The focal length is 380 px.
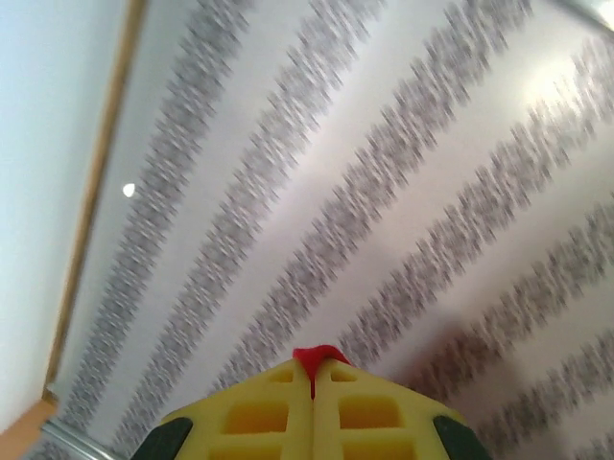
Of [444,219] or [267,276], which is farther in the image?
[267,276]

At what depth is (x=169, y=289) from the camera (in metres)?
0.670

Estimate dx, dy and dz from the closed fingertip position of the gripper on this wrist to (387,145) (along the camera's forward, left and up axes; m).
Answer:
(0.375, -0.099, 0.146)

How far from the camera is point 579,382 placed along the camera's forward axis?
0.532 metres

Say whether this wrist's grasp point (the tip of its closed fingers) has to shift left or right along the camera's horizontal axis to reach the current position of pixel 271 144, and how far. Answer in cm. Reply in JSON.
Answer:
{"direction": "left", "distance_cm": 4.8}

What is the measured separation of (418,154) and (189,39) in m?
0.326

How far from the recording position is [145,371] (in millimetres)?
776

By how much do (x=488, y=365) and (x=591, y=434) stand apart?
18.5 centimetres

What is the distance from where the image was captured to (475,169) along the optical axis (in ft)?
1.486

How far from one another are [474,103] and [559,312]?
0.302 meters

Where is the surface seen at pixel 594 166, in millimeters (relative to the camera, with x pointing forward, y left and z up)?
(418, -322, 76)

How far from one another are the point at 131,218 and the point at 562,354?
686 millimetres

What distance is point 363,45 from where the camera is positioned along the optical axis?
1.403 feet

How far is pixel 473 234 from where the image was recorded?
487 mm

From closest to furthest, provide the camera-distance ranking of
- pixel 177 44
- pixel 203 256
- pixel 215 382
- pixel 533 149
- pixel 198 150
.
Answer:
pixel 533 149
pixel 177 44
pixel 198 150
pixel 203 256
pixel 215 382

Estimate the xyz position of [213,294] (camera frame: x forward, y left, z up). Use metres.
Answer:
(0.648, 0.161, -0.104)

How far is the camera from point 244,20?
0.451m

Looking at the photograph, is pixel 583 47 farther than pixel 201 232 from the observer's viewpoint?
No

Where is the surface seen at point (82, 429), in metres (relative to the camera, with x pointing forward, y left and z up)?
(0.911, 0.547, -0.478)

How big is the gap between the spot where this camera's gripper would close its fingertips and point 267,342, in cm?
59.3

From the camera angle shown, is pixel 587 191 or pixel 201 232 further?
pixel 201 232

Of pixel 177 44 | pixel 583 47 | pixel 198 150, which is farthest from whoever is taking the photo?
pixel 198 150

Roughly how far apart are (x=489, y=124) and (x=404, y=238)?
175mm

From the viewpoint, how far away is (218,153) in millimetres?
537

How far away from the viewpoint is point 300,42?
0.445 meters

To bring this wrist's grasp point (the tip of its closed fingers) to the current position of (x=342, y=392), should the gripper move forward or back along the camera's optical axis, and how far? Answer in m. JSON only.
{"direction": "back", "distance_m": 0.020}

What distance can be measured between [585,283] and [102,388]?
0.931 meters
